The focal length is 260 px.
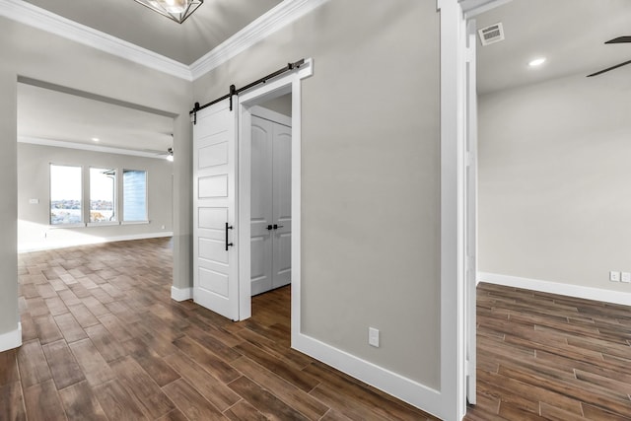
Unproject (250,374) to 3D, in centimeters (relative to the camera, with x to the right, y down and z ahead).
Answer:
(-48, 122, 194)

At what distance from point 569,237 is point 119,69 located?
5956 mm

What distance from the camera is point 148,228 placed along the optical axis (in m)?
9.38

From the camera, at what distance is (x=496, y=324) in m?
2.74

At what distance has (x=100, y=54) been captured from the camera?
271 centimetres

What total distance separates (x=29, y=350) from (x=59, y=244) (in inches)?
283

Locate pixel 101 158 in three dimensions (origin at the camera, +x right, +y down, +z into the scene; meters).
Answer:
(-6.74, -1.64, 8.20)

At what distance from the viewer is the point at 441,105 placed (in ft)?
4.98

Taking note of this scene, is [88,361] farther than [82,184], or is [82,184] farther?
[82,184]

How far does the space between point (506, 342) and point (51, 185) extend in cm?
1061

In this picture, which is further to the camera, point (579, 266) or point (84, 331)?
point (579, 266)

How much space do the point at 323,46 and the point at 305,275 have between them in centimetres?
186

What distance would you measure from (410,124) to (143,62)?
123 inches

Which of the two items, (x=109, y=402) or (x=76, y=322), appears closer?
(x=109, y=402)

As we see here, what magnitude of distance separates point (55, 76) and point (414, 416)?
4034 millimetres

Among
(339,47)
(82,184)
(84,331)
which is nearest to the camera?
(339,47)

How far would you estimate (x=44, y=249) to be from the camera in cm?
720

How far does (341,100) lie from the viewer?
1.96 m

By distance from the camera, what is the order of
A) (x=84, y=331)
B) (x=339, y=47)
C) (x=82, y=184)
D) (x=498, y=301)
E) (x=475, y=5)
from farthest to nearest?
(x=82, y=184) → (x=498, y=301) → (x=84, y=331) → (x=339, y=47) → (x=475, y=5)

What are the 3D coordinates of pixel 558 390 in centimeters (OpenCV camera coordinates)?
(165, 123, 177)

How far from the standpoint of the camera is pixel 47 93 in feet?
13.6

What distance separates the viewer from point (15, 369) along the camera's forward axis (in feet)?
6.52

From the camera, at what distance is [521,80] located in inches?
143
